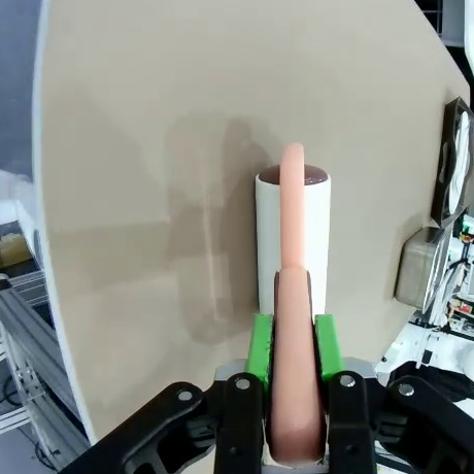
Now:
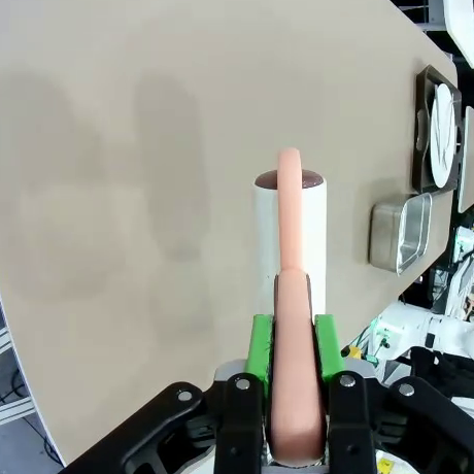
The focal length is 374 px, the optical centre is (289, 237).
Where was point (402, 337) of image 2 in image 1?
[400, 352]
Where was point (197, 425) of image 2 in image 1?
on the gripper
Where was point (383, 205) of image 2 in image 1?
[413, 244]
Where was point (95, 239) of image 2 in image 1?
[191, 341]
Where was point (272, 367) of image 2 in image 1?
on the gripper
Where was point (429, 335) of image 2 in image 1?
[426, 352]
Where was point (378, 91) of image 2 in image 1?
[419, 129]
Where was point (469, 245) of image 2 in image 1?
[457, 255]
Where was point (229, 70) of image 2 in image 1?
[319, 130]
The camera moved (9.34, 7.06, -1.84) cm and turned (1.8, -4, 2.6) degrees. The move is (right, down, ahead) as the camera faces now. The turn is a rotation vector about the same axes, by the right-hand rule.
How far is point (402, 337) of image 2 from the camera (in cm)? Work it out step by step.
Match in image 1: (400, 352)
Lens distortion: too large to triangulate
Estimated depth ~ 108.3 cm
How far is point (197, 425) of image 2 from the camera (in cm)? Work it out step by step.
Match in image 1: it moves with the camera, so can't triangulate
Estimated depth ~ 9.6 cm
